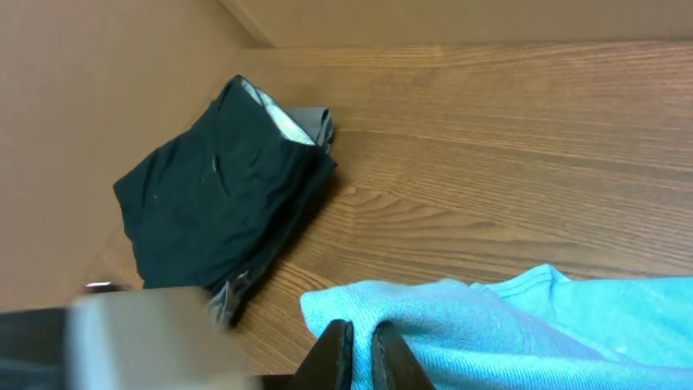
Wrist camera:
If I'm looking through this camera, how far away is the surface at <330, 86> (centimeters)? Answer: About 67.8 cm
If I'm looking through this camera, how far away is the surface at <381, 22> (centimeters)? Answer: About 61.2 cm
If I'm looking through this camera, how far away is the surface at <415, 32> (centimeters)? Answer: About 59.7 cm
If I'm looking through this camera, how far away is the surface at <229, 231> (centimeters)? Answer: About 46.3 cm
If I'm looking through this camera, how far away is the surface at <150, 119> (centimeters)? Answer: About 77.5 cm
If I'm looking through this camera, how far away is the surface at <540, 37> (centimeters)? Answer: About 50.1 cm
